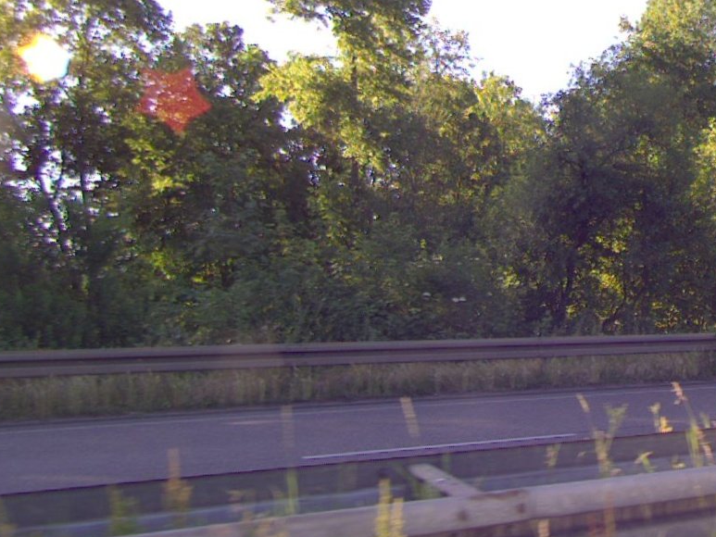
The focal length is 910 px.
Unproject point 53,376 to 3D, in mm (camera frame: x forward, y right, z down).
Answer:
(12330, -3630, 1275)

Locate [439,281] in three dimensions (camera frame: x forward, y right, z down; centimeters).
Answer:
(1734, 156, 25)

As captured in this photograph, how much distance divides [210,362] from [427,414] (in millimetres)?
3474

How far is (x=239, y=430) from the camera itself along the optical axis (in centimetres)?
1009

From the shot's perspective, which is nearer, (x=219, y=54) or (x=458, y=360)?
(x=458, y=360)

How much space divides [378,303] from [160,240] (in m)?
29.6

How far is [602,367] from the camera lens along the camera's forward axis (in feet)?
47.6

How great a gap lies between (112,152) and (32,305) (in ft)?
132

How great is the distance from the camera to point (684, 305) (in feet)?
65.9

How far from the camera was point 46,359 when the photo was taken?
12251mm

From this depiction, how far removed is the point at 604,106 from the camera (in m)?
17.7

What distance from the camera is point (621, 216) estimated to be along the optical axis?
19921 millimetres

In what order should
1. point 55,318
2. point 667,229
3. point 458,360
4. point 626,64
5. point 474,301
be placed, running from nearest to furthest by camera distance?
1. point 458,360
2. point 55,318
3. point 626,64
4. point 474,301
5. point 667,229

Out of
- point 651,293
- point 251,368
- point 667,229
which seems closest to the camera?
point 251,368

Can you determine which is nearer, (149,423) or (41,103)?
(149,423)

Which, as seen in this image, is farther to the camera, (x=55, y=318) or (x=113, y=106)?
(x=113, y=106)

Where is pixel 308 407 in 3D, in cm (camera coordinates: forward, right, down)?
(1176, -56, 167)

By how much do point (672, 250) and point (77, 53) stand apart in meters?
36.9

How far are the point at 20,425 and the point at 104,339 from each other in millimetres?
4288

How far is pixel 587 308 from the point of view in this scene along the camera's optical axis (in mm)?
18649

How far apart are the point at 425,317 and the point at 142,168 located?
105ft

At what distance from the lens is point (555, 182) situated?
18.0 metres

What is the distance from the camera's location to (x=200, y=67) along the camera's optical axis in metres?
49.6
